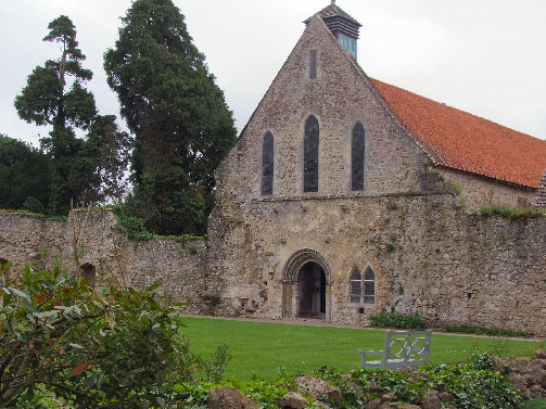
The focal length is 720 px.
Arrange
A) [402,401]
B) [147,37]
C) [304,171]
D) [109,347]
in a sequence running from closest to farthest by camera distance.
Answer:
[109,347]
[402,401]
[304,171]
[147,37]

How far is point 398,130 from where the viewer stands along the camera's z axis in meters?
24.7

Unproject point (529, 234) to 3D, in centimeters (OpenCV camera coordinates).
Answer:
(769, 91, 2178)

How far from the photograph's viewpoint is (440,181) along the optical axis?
927 inches

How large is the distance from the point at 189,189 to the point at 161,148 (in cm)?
262

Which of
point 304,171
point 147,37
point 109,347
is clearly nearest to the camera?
point 109,347

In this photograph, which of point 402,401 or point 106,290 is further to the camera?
point 402,401

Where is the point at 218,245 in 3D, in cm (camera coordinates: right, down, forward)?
(-214, 163, 2843)

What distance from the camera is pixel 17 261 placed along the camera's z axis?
31403 millimetres

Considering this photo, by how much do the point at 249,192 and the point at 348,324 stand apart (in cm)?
662

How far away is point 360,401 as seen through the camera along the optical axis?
373 inches

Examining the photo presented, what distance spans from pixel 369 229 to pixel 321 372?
15.2 meters

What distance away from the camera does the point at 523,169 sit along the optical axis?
96.1 feet

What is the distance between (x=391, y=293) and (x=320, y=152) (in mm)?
5773

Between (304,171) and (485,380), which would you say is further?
(304,171)

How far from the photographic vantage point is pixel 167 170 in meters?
36.4

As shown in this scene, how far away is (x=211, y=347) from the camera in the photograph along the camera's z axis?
15631mm

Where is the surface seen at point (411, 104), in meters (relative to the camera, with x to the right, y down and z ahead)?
(5.51, -3.96, 28.75)

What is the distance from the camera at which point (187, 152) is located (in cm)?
3825

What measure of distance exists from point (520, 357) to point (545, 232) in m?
8.41

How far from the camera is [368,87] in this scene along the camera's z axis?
25703 millimetres

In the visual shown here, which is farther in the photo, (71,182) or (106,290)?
(71,182)

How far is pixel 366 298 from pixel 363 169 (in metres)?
4.51
